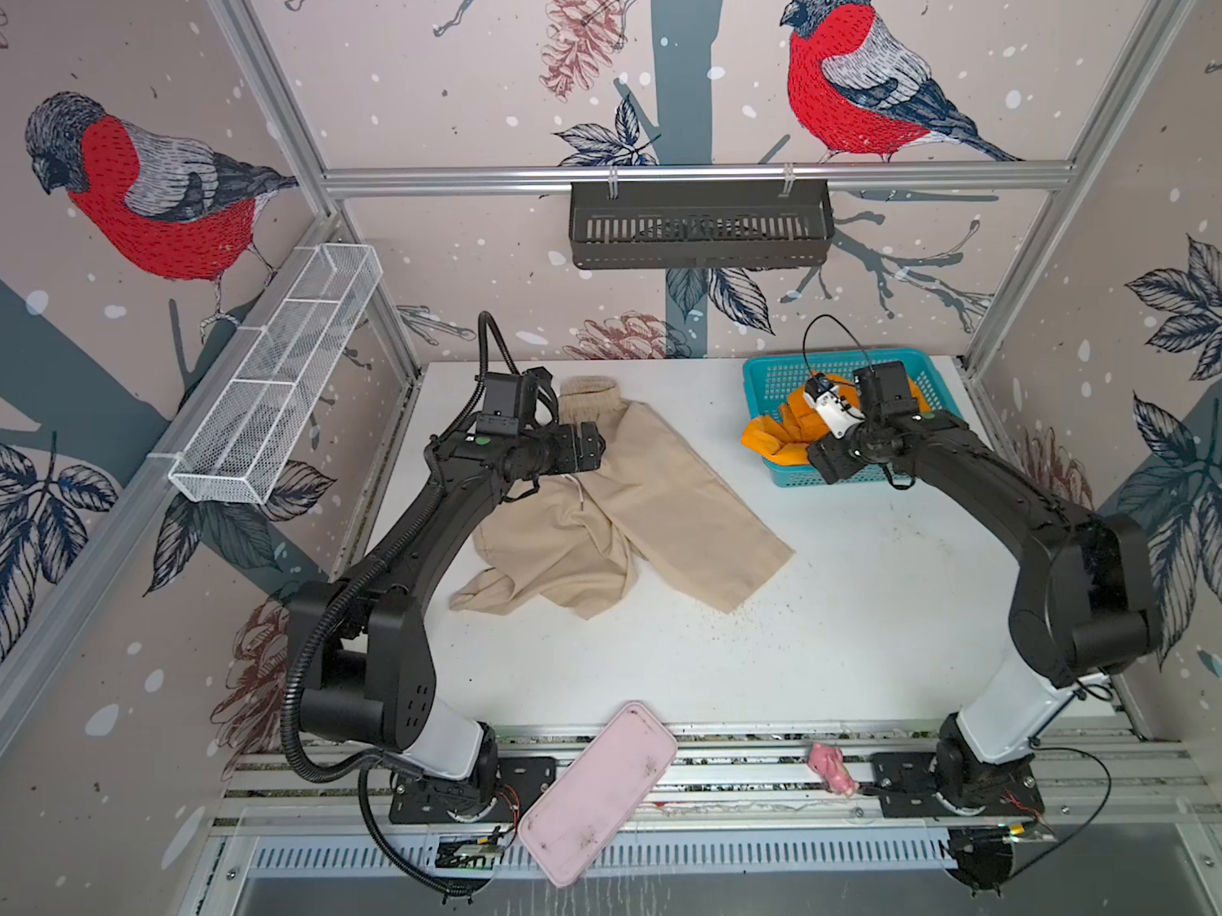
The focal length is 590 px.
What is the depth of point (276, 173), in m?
0.865
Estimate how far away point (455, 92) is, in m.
0.874
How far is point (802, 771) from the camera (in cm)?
76.4
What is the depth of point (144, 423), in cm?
66.3
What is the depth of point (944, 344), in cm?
121.8
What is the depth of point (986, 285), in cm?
112.2
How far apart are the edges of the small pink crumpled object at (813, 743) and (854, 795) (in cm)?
7.0
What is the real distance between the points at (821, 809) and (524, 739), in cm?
39.6
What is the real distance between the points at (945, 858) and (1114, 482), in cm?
56.2
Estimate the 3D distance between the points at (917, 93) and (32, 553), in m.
1.177
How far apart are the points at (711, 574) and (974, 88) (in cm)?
82.5
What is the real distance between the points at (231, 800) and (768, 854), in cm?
67.8
